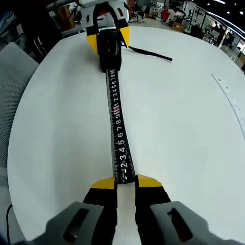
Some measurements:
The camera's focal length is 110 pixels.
the blade located at (118, 117) depth value (millimeters):
154
point (108, 50) depth value (millimeters):
161
point (104, 188) depth value (millimeters):
76
point (79, 153) depth value (millimeters):
138
point (127, 32) depth value (millimeters):
160
point (200, 66) depth value (millimeters):
238
real distance point (112, 103) to the blade located at (118, 117) (millimeters):
27
point (132, 54) depth estimate (millimeters):
242
